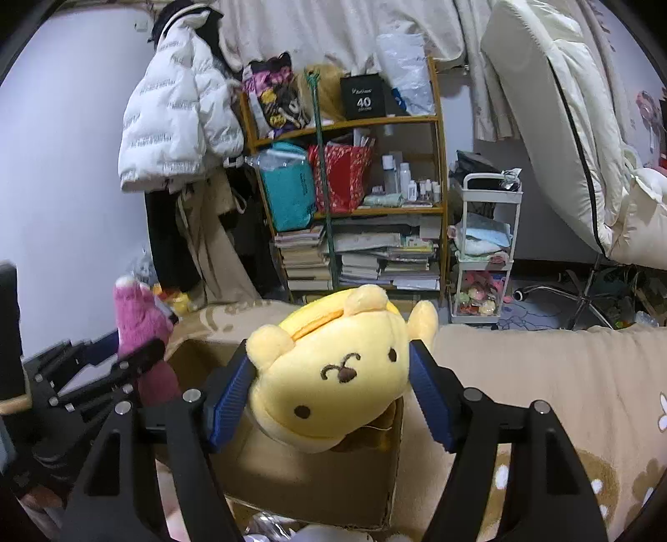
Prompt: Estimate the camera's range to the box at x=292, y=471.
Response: Looks like 21.7 centimeters.

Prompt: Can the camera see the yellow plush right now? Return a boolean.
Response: True

